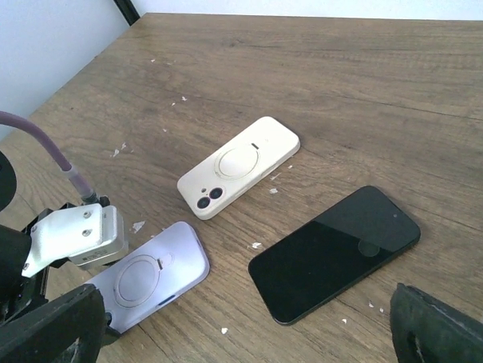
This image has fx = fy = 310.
In this image, is the black phone less than 40cm from the tips of the fingers?
(A) Yes (B) No
(A)
What side-to-side motion aligns the claw with the cream case @ (238, 165)?
1.1cm left
Compute the lateral displacement of the lilac phone case @ (148, 276) from the center of the fingertips.
(A) 10.2cm right (B) 10.2cm left
(B)
